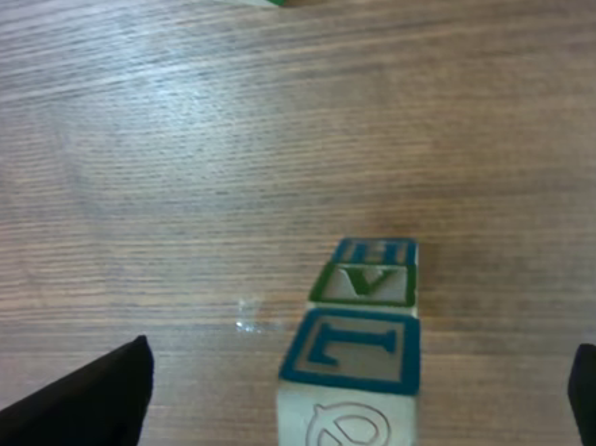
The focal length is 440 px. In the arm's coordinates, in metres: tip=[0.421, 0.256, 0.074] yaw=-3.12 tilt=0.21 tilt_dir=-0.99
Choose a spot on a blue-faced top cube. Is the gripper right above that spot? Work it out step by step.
Blue-faced top cube: at (360, 250)
Where the gripper would land: (359, 364)
Gap right in the picture ≈ -0.007 m
Gap up in the picture ≈ 0.004 m
Picture right, in the arm's axes = (cos(yaw), sin(yaw)) = (cos(-3.12), sin(-3.12)) = (-1.000, -0.022)
Picture up, in the arm's axes = (-sin(yaw), cos(yaw)) = (0.022, -1.000)
Move = gap right × picture right + gap up × picture up = -0.007 × (-1.000, -0.022) + 0.004 × (0.022, -1.000) = (0.007, -0.004) m
Goal = tip + move = (0.421, 0.256) + (0.007, -0.004) = (0.428, 0.252) m
Distance to move = √(0.007² + (-0.004)²) = 0.008 m
Lined up (within 0.02 m)? 0.008 < 0.02, so yes
